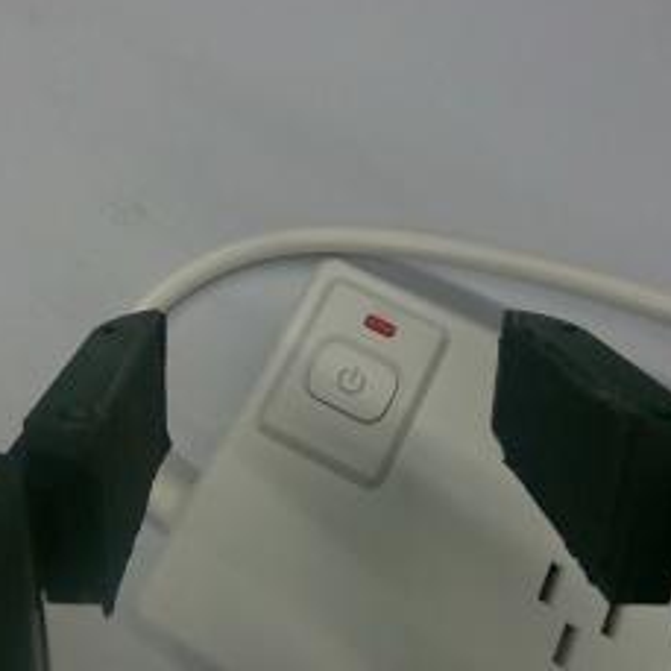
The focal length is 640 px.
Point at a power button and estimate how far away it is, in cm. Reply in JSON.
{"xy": [350, 382], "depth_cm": 13.2}
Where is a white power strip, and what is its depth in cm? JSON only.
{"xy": [364, 555], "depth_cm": 12.4}
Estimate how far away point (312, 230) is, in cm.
16.2
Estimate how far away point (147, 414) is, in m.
0.086
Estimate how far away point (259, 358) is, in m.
0.161
